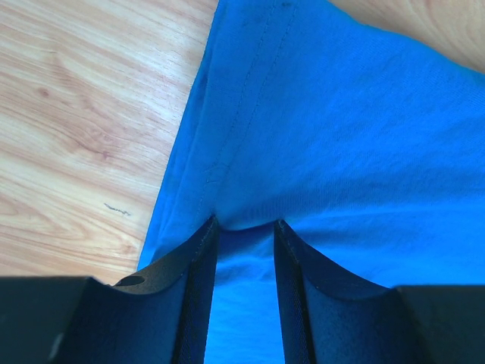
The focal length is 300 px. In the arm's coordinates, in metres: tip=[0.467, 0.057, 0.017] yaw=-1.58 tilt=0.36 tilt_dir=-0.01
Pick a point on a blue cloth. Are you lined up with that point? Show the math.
Blue cloth: at (327, 123)
Where the gripper would land: (245, 224)
Error right in the picture: about 0.035 m
Error up in the picture: about 0.053 m
Picture right, in the arm's axes = (cos(yaw), sin(yaw)) = (cos(-1.58), sin(-1.58)) = (-0.009, -1.000)
Picture up, in the arm's axes = (-sin(yaw), cos(yaw)) = (1.000, -0.009)
Move = error right * picture right + error up * picture up = 0.035 * (-0.009, -1.000) + 0.053 * (1.000, -0.009) = (0.053, -0.035) m
New position = tip + move = (0.467, 0.057) + (0.053, -0.035) = (0.520, 0.022) m
Distance to move = sqrt(0.053^2 + (-0.035)^2) = 0.064 m
Lined up (within 0.02 m)? 0.064 >= 0.02, so no
